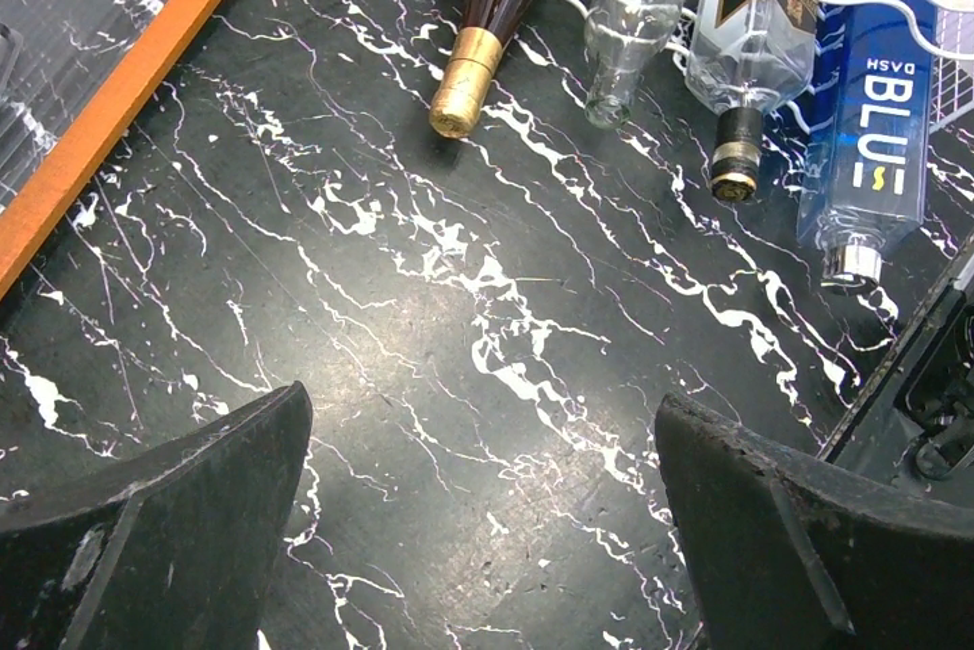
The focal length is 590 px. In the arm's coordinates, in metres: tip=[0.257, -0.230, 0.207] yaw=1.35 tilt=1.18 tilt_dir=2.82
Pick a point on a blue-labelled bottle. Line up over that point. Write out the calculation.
Blue-labelled bottle: pixel (866, 159)
Spot straight below the gripper: (395, 456)
Offset right in the picture ≈ 0.289 m
Offset up in the picture ≈ 0.192 m
Picture right, in the arm's axes = (cos(yaw), sin(yaw)) = (cos(1.35), sin(1.35)) = (0.219, 0.976)
Picture up, in the arm's axes = (-sin(yaw), cos(yaw)) = (-0.976, 0.219)
Move = offset right · picture right + offset up · picture up = 0.289 · (0.219, 0.976) + 0.192 · (-0.976, 0.219) = (-0.124, 0.324) m
Target = tip + move = (0.257, -0.230) + (-0.124, 0.324) = (0.133, 0.094) m
Distance to move = √((-0.124)² + 0.324²) = 0.347 m
Lined up before the move (within 0.02 m)? 0.347 ≥ 0.02, so no
